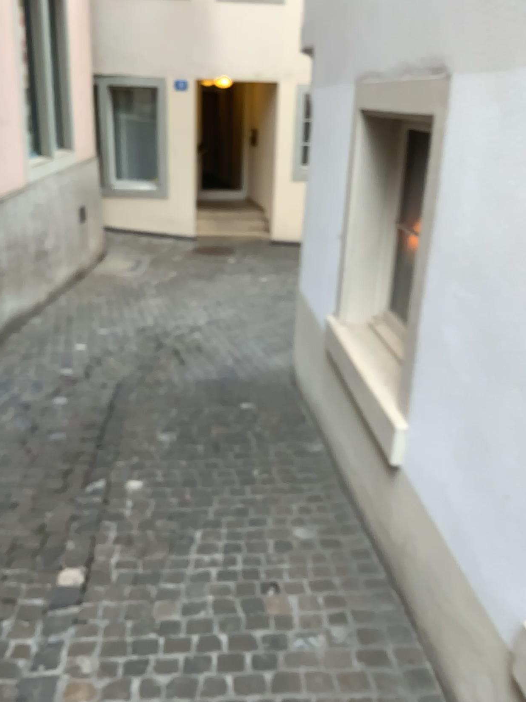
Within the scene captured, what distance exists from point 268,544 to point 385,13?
230 cm

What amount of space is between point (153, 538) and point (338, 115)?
257cm

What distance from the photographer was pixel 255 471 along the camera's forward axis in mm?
3638

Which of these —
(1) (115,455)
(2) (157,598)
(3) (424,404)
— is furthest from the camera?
(1) (115,455)

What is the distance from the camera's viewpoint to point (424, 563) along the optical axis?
2.30 m

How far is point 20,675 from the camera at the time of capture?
2.14 metres

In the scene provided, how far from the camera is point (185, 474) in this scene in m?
3.59

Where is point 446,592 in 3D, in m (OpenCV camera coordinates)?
(0.56, 0.74, 2.10)

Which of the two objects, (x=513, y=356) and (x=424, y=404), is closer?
(x=513, y=356)

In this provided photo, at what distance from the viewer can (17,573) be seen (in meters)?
2.67

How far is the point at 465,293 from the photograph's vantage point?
6.63ft

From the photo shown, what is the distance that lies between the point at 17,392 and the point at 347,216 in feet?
8.47

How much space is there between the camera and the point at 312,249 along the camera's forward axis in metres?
4.50

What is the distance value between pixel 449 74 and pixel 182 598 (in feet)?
6.60

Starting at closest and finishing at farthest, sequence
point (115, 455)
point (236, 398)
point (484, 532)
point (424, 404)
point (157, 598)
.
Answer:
point (484, 532) → point (424, 404) → point (157, 598) → point (115, 455) → point (236, 398)

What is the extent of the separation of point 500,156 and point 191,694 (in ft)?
5.82

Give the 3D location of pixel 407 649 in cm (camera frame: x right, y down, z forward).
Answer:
(48, 98, 225)

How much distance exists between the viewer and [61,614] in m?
2.43

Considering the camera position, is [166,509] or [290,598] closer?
[290,598]

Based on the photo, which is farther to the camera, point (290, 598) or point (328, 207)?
point (328, 207)

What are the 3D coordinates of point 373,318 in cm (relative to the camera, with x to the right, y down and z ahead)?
(56, -16, 352)

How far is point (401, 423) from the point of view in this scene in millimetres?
2564

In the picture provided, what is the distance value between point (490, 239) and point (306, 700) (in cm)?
144
